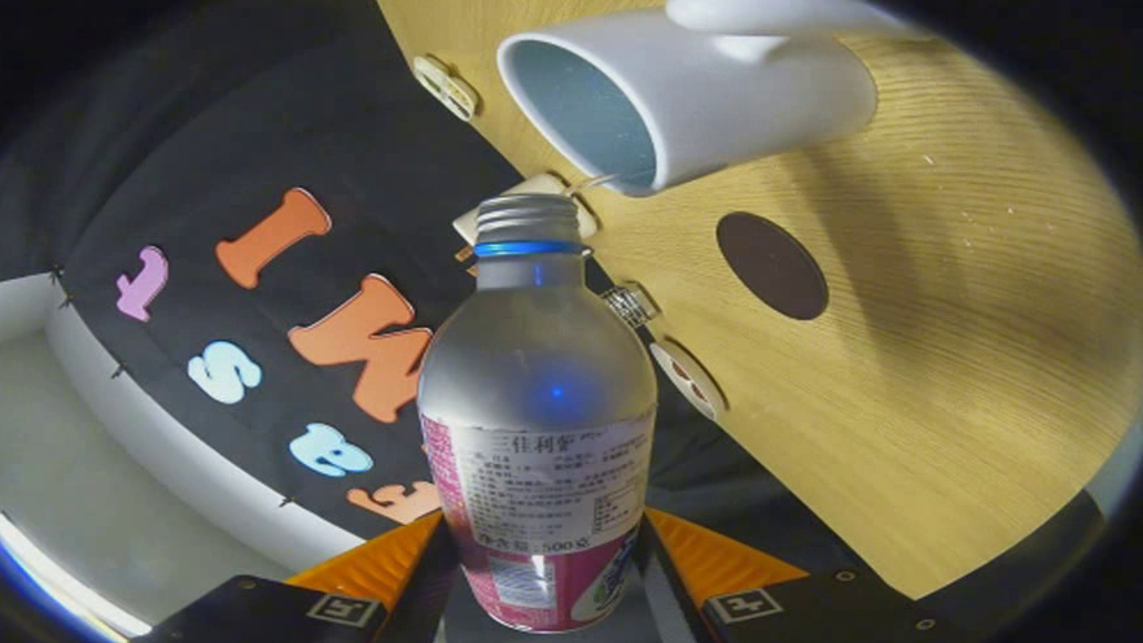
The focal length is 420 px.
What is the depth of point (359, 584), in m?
0.089
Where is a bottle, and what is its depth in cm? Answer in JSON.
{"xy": [537, 415], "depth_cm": 8.9}
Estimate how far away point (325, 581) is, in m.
0.088
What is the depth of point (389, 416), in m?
0.860
